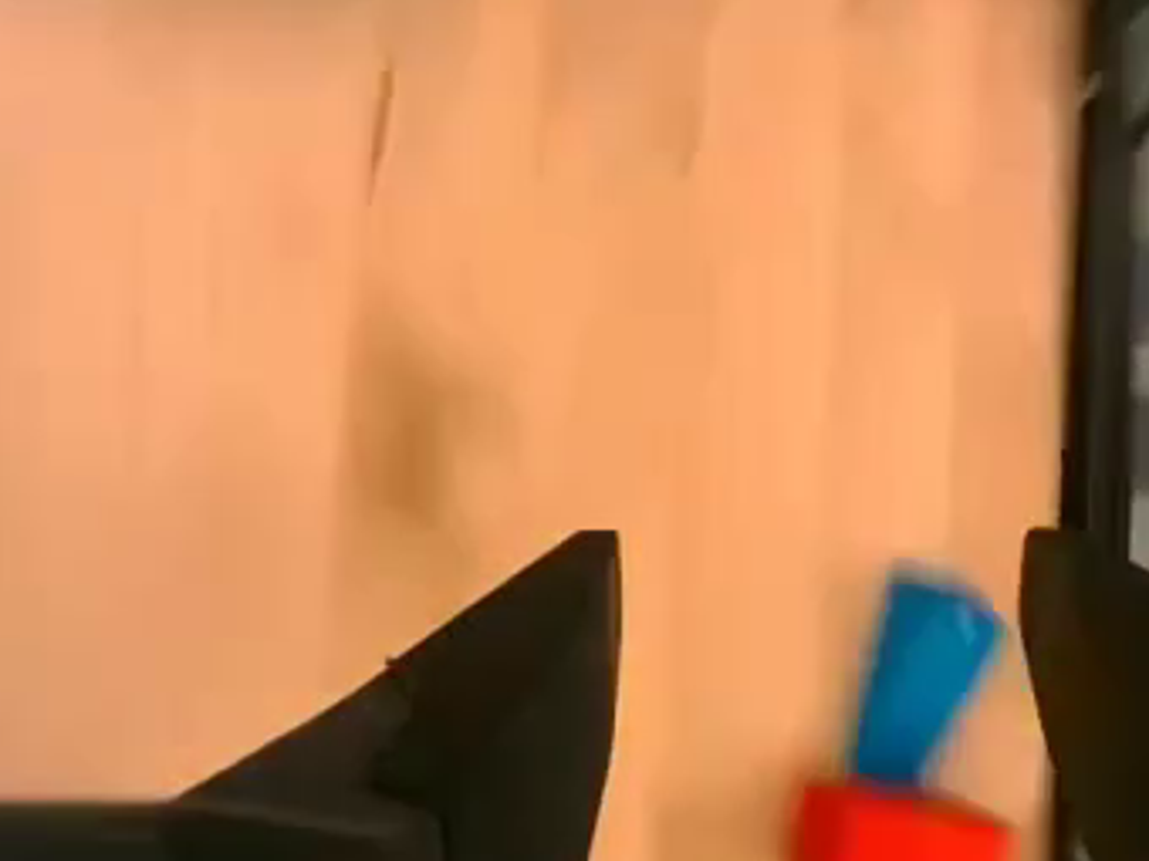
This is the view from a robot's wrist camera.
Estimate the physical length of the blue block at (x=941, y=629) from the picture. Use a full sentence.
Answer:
Measured along its longest side, the blue block at (x=941, y=629) is about 6.9 cm.
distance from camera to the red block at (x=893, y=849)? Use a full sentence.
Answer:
The camera depth at the red block at (x=893, y=849) is 33.8 cm.
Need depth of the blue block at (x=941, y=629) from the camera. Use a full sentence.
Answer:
Measured from the camera, the blue block at (x=941, y=629) is 36.1 cm away.
